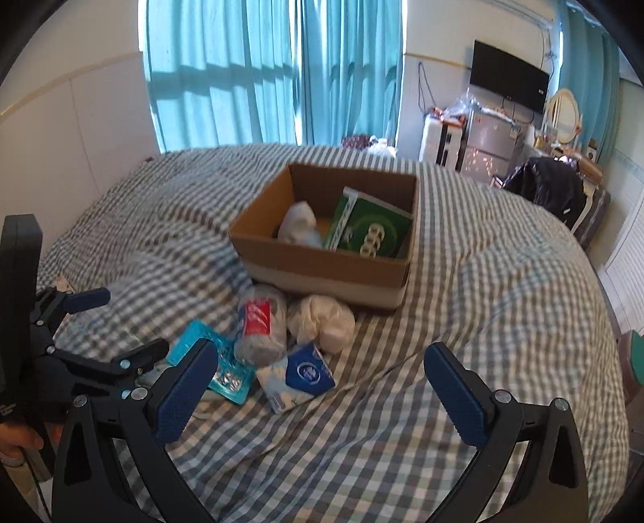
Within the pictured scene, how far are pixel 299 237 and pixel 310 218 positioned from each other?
0.114ft

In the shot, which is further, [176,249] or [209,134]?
[209,134]

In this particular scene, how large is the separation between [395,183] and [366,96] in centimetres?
206.7

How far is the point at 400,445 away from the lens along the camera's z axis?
0.538ft

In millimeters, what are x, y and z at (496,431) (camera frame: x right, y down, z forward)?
(50, 46, 46)

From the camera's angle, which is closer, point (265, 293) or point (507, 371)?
point (507, 371)

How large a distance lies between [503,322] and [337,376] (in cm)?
22.5

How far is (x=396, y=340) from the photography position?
280mm

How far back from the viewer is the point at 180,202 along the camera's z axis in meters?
0.428

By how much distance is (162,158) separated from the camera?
720 millimetres

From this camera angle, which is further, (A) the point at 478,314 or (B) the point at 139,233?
(B) the point at 139,233

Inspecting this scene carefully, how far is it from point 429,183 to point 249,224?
40.6 cm

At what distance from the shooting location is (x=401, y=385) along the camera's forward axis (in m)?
0.234

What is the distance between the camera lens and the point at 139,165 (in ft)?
2.299

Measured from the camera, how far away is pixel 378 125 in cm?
197.1

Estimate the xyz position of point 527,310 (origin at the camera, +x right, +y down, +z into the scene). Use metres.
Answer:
(0.282, 0.055, 0.251)

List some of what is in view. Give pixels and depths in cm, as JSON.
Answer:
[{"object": "white plastic bag", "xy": [322, 320], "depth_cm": 25.3}, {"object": "open cardboard box", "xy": [322, 264], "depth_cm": 26.6}, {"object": "green carton", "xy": [372, 229], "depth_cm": 27.7}, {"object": "teal blister card", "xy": [230, 379], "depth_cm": 24.6}]

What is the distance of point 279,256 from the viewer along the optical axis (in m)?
0.280
